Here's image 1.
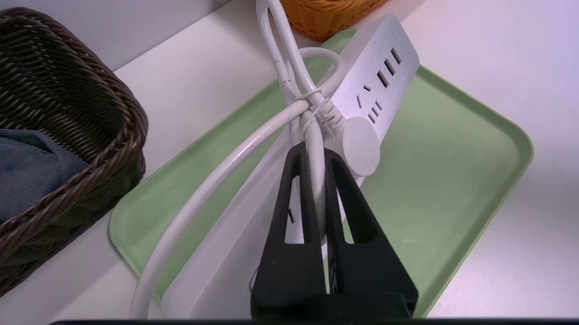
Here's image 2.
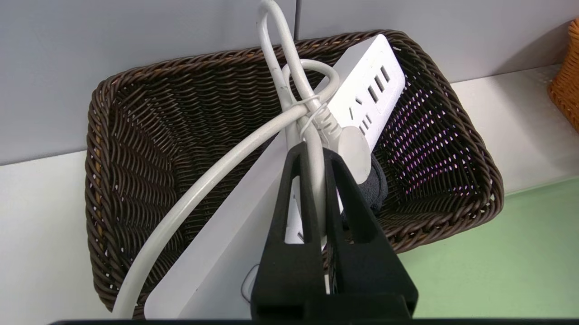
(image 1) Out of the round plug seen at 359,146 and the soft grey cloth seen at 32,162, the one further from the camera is the soft grey cloth.
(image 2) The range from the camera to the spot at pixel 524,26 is 33.9cm.
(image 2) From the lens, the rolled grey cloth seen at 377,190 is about 25.6cm away.
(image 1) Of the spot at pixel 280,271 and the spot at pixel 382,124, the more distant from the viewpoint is the spot at pixel 382,124.
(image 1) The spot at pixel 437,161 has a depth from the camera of 31.3cm.
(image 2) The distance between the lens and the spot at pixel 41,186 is 31.2cm.
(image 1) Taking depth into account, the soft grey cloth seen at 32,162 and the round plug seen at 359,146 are 26.9cm apart.
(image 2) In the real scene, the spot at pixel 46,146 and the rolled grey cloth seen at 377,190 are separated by 35.2cm, point to point.
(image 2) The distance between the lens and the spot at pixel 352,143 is 18.7cm.
